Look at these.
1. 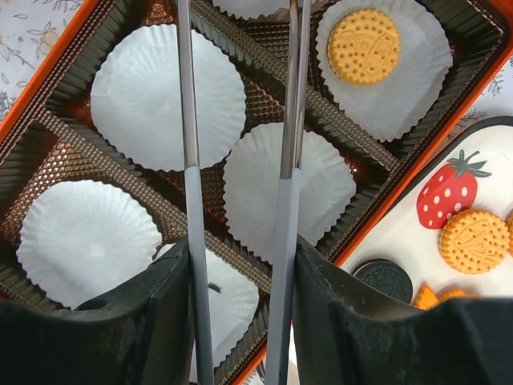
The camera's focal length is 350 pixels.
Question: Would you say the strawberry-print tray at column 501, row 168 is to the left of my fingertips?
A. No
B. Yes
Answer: A

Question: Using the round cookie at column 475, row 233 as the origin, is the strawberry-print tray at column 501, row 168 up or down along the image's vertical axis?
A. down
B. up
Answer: B

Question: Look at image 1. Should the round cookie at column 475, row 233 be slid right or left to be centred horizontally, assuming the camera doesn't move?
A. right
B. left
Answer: B

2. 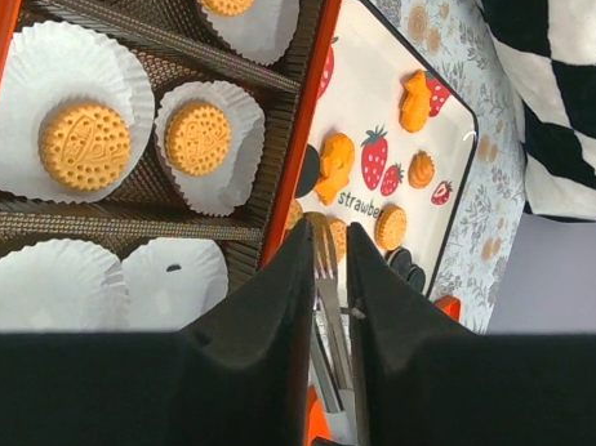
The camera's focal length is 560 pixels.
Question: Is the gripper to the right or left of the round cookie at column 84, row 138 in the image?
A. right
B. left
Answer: A

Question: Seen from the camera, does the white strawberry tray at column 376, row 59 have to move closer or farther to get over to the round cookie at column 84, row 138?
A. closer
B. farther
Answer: A

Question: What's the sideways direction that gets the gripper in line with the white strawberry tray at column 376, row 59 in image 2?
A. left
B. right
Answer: B

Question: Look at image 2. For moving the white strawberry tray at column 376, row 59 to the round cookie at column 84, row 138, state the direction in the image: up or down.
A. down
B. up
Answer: A

